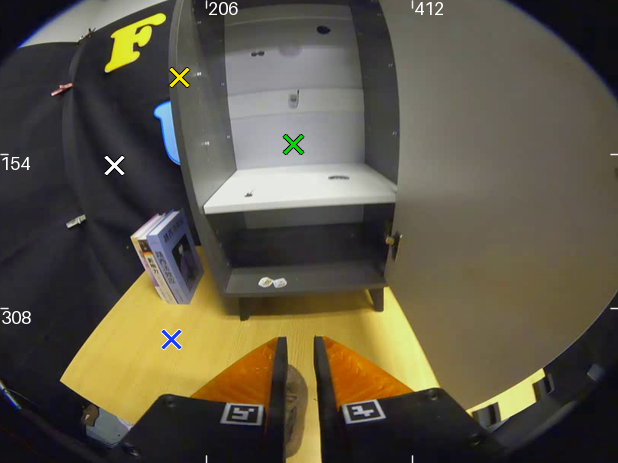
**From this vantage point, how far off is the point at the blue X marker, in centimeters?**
45.1

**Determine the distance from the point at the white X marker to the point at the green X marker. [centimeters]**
65.7

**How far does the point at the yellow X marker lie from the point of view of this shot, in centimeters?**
25.9

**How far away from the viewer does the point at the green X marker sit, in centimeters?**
59.1

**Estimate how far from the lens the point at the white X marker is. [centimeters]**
65.7

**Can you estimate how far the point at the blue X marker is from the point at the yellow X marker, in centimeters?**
59.0

